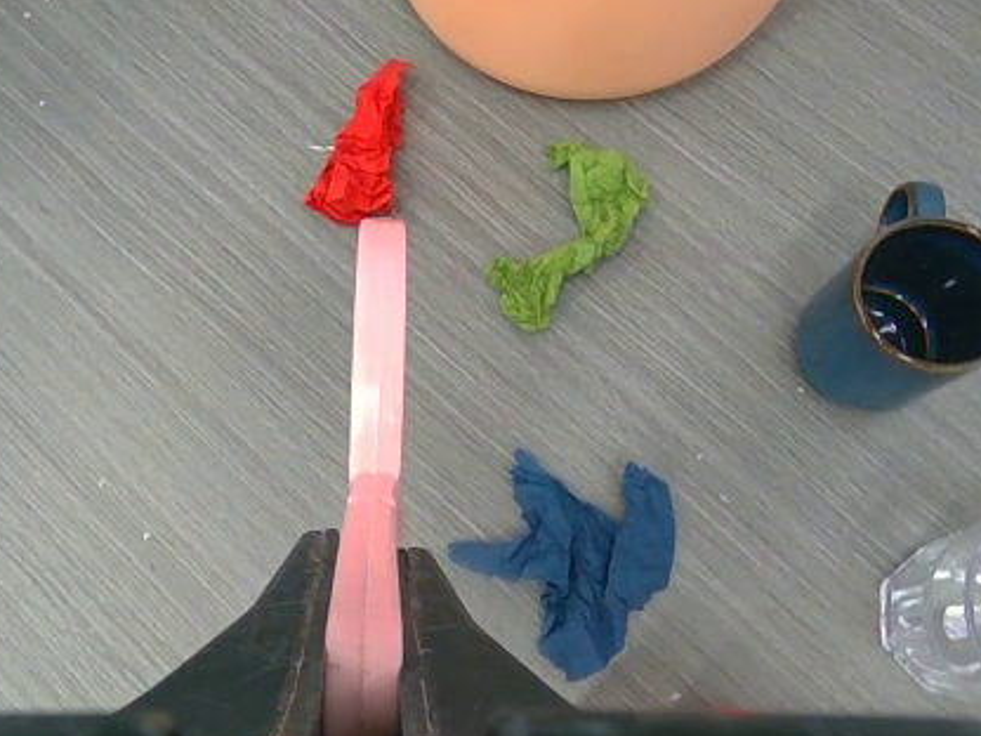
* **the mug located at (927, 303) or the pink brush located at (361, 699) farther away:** the mug
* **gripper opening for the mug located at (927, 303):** 85 millimetres
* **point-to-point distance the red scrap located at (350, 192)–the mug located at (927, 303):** 263 millimetres
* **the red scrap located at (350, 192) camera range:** 444 millimetres
